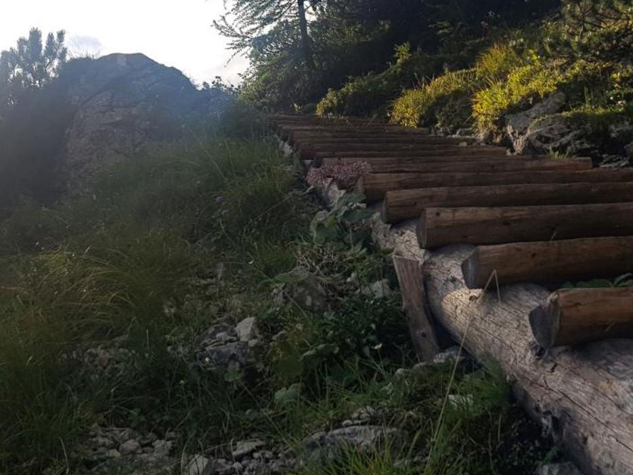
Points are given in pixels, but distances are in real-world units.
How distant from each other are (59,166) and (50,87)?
2562mm

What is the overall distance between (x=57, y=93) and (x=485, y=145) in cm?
857

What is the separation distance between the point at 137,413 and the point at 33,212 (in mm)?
6154

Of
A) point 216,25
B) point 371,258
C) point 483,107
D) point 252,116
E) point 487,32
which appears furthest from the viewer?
point 216,25

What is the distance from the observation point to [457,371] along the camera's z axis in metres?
3.23

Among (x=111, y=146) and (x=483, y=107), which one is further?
(x=111, y=146)

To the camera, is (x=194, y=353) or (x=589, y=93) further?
(x=589, y=93)

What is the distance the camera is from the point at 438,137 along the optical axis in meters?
8.74

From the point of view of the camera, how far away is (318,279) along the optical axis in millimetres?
4481

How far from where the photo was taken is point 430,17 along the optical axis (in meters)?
16.1

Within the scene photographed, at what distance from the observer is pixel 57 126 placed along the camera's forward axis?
12.3 meters

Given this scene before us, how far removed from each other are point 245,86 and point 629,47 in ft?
44.8

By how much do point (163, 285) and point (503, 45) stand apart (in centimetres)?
886

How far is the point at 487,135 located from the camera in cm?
811

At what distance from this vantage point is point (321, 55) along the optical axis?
58.7 ft

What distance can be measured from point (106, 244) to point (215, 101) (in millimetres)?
8763

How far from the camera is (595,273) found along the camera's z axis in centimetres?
297

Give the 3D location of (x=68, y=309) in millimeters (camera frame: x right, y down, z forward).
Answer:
(-1519, 429, 4683)

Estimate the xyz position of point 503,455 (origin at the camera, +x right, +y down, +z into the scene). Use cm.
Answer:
(69, 79, 267)

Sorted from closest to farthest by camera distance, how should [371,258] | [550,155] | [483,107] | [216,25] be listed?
[371,258]
[550,155]
[483,107]
[216,25]

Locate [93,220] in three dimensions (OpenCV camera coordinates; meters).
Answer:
(-2.35, -0.21, 7.96)

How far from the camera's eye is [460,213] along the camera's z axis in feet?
11.9

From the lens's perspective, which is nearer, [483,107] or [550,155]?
[550,155]
